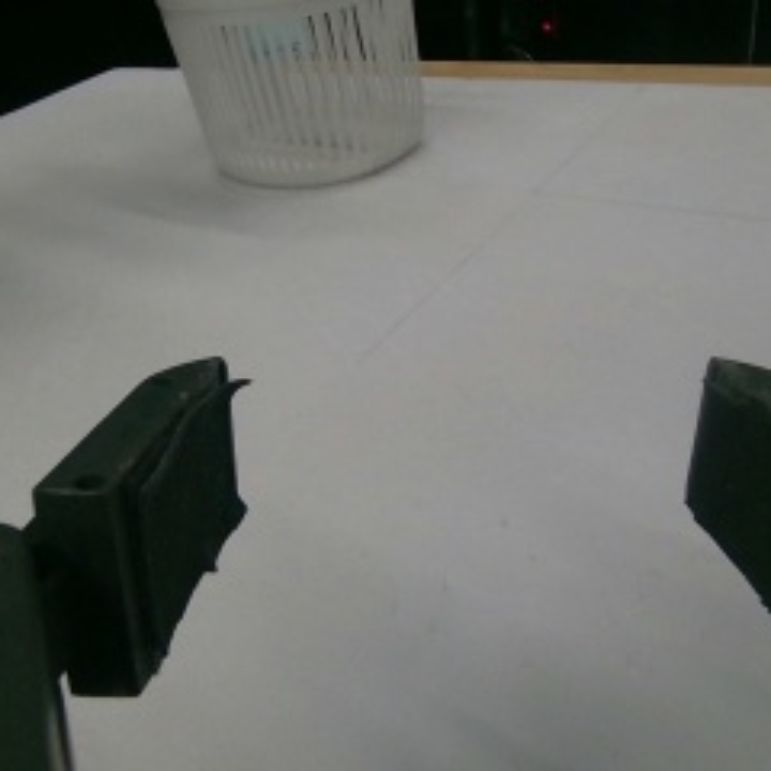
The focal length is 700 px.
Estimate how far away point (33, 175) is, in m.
0.448
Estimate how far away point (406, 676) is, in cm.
15.0
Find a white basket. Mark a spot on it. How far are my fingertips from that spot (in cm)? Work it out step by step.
Where the fingertips would meet: at (462, 426), depth ~ 11.2 cm
White basket: at (300, 69), depth ~ 32.3 cm
Ahead = object depth - fingertip depth = 32.3 - 11.2 = 21.1 cm
Right of the fingertips ~ -5.8 cm
Down from the fingertips ~ -15.3 cm
Total distance = sqrt(ahead**2 + right**2 + down**2) = sqrt(21.1**2 + (-5.8)**2 + (-15.3)**2) = 26.7 cm
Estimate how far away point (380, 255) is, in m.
0.292
